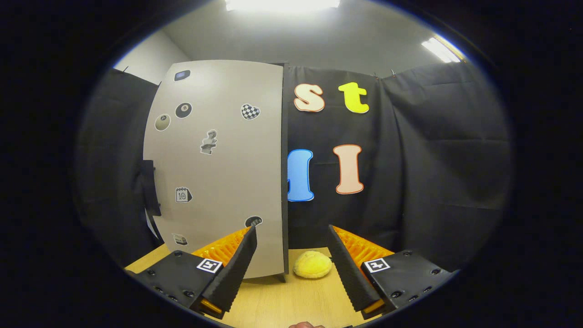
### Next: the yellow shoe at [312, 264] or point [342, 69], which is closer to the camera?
The yellow shoe at [312, 264]

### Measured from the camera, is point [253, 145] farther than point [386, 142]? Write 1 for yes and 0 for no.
0

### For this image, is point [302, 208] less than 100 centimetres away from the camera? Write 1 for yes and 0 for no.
1

